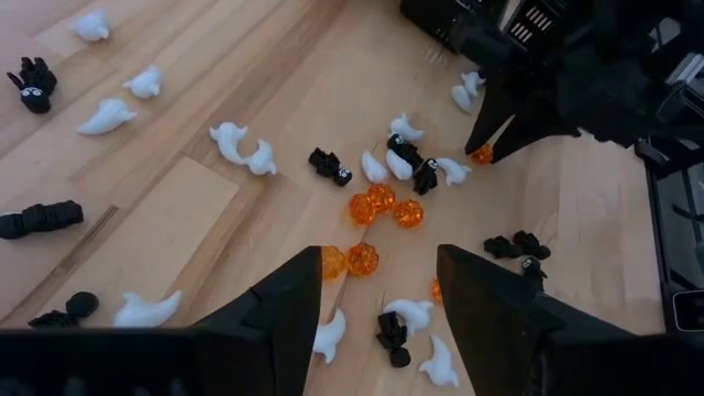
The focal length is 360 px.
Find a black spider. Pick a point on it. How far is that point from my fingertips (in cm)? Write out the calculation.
Where the fingertips would meet: at (387, 263), depth ≈ 11.0 cm
Black spider: at (37, 83), depth ≈ 20.9 cm
Forward = object depth - fingertip depth = 20.9 - 11.0 = 9.9 cm
Right of the fingertips ≈ -19.7 cm
Down from the fingertips ≈ -8.9 cm
Total distance = √(forward² + right² + down²) = √(9.9² + (-19.7)² + (-8.9)²) = 23.8 cm
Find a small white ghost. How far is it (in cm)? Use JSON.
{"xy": [113, 114], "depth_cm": 22.0}
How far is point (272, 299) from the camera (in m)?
0.069
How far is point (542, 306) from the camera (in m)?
0.070
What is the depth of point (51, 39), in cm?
23.2
